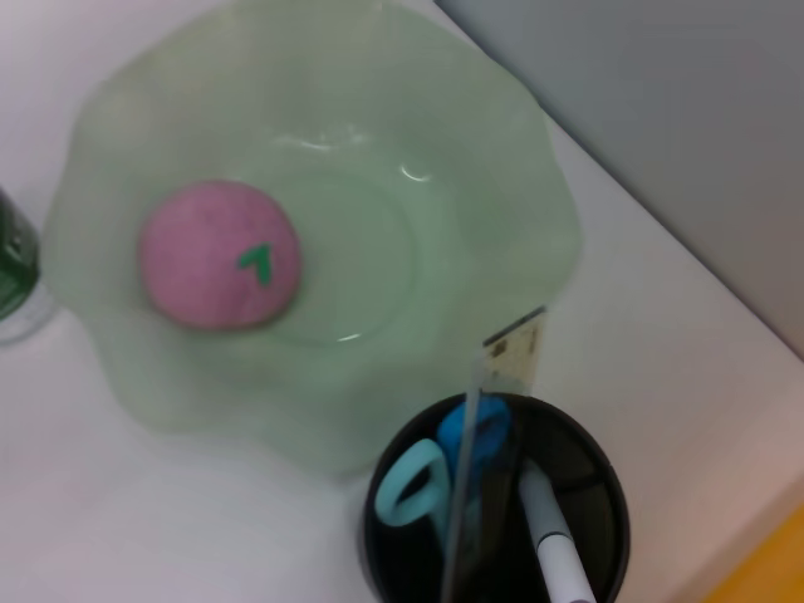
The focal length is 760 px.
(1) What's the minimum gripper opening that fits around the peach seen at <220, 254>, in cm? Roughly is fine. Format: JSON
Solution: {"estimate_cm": 7}
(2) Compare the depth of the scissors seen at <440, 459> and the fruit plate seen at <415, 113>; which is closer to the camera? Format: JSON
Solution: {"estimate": "scissors"}
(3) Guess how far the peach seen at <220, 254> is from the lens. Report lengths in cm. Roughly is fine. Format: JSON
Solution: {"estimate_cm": 30}
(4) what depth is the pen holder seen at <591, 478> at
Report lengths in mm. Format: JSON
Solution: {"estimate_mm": 246}
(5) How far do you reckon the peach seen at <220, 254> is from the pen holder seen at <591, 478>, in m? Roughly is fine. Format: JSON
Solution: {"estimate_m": 0.16}
